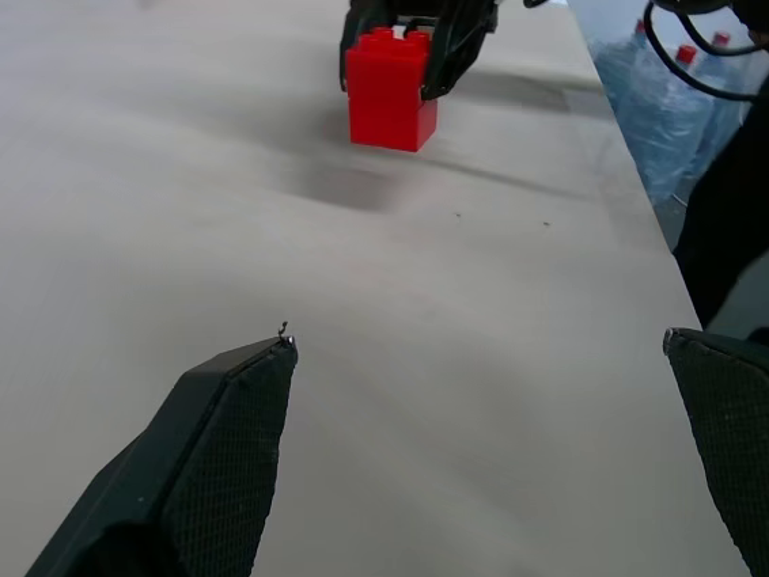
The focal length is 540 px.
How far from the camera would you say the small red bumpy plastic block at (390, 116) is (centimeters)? 22.8 centimeters
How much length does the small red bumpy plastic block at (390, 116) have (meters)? 0.050 meters
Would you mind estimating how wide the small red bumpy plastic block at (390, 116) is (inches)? 1.2 inches
